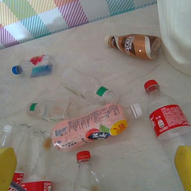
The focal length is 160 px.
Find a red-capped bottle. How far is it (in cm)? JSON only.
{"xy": [168, 118], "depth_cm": 29.0}
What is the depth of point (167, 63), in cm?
40.4
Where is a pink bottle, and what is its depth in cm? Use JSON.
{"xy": [90, 126], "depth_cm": 33.5}
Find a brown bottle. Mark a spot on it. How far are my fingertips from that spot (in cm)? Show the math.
Where the fingertips would meet: at (94, 155), depth ~ 9.3 cm
Brown bottle: at (135, 44), depth ~ 40.0 cm
Ahead = object depth - fingertip depth = 40.0 - 9.3 = 30.7 cm
Right of the fingertips ~ 10.6 cm
Down from the fingertips ~ -16.0 cm
Straight-line distance = sqrt(ahead**2 + right**2 + down**2) = sqrt(30.7**2 + 10.6**2 + (-16.0)**2) = 36.2 cm
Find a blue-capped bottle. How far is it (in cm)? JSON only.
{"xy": [33, 65], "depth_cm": 51.5}
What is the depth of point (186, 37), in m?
0.275
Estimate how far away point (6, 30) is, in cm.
67.8
